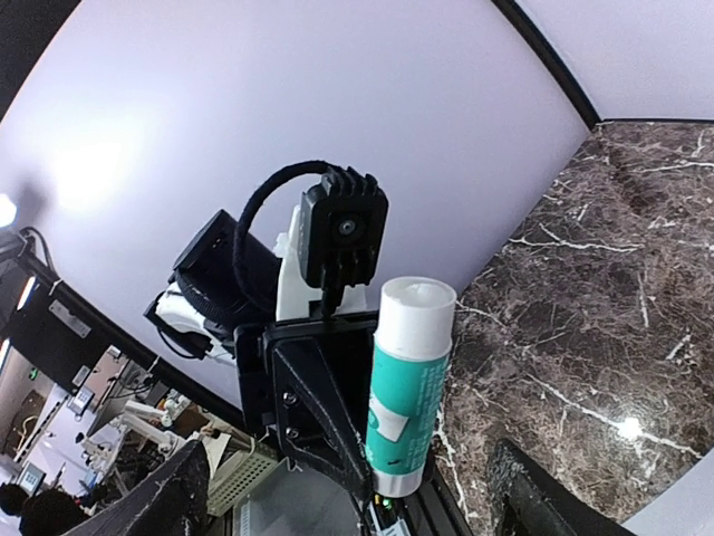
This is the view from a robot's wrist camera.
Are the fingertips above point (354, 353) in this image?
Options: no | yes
no
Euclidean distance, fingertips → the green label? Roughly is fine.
1 inch
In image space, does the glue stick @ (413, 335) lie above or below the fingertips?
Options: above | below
above
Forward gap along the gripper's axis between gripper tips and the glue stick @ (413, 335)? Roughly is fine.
1 inch
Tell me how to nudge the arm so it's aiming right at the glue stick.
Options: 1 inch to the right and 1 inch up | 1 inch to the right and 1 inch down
1 inch to the right and 1 inch up
